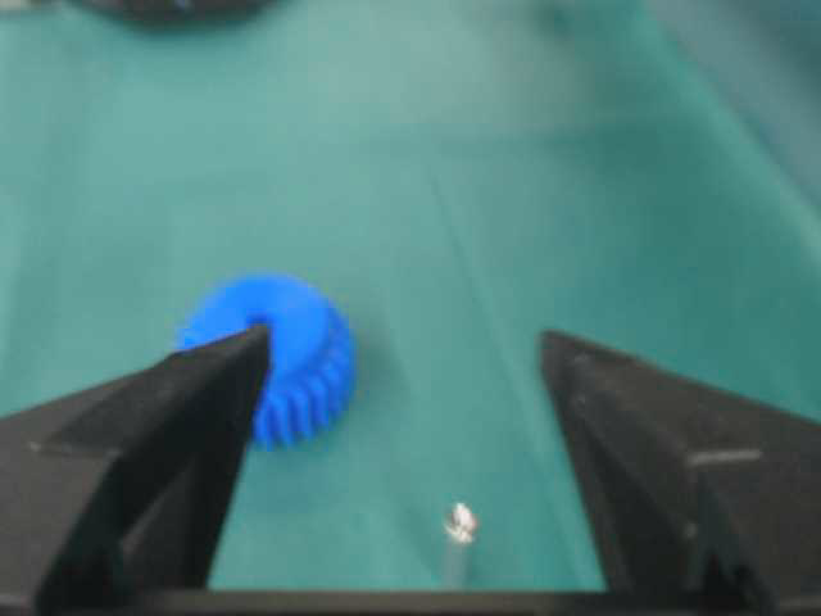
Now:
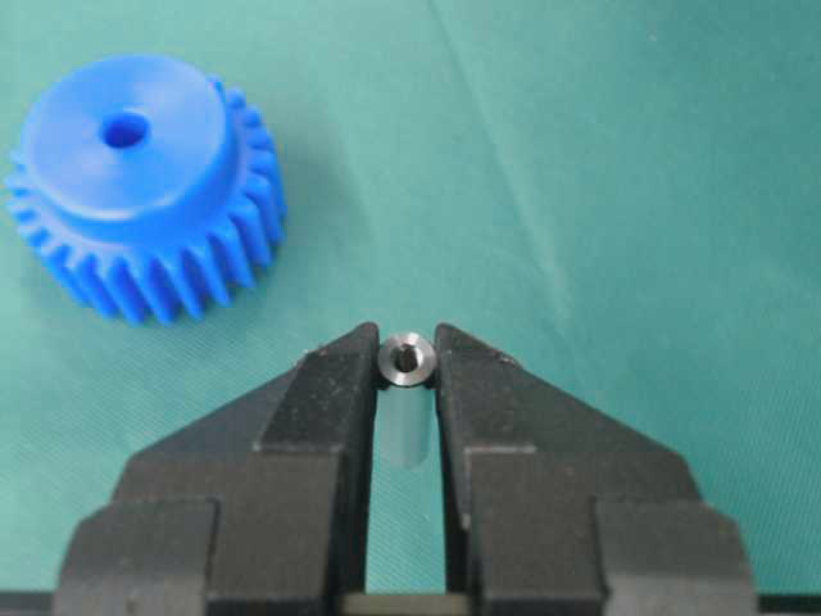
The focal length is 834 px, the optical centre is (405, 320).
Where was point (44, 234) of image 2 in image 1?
hidden
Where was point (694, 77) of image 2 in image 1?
[636, 308]
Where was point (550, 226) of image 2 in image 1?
[533, 401]
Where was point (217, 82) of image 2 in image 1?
[317, 293]
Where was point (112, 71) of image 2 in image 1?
[253, 282]
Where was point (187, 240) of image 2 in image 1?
[293, 392]
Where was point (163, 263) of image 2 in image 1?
[275, 407]
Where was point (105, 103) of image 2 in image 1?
[249, 302]
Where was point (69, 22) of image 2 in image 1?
[210, 247]
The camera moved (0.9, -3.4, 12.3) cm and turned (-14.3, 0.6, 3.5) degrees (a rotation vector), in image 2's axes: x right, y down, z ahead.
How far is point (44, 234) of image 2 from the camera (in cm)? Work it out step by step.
Same point in image 1: hidden, so can't triangulate
Depth ≈ 23.9 cm
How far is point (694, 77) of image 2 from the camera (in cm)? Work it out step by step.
Same point in image 1: (636, 308)
Lens distortion: small
Without the rotation = (636, 308) rotated by (14.3, -0.6, -3.5) degrees = (627, 80)
Disparity in x = 627 - 694 = -67 px
Pixels from centre = 627 - 405 = 222 px
Depth = (focal length × move right - pixels from centre × move ahead) / disparity = (834 × 0.9 - 222 × 12.3) / (-67) = (750.6 - 2730.6) / (-67) = -1980 / (-67) = 29.6 cm
